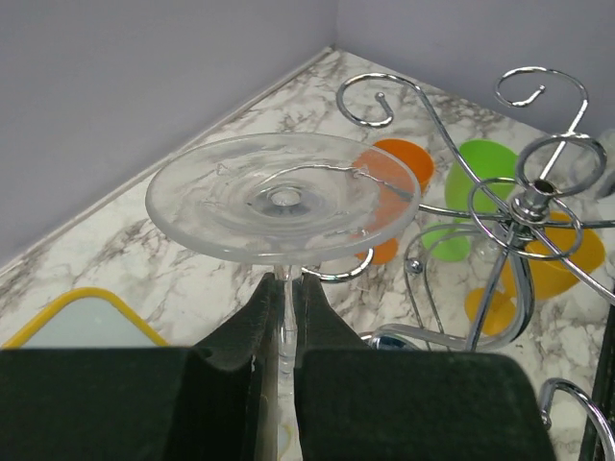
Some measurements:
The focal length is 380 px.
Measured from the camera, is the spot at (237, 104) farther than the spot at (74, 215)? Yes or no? Yes
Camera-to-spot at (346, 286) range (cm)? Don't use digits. Fifty-three centimetres
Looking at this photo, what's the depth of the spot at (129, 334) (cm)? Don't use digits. Twenty-five centimetres
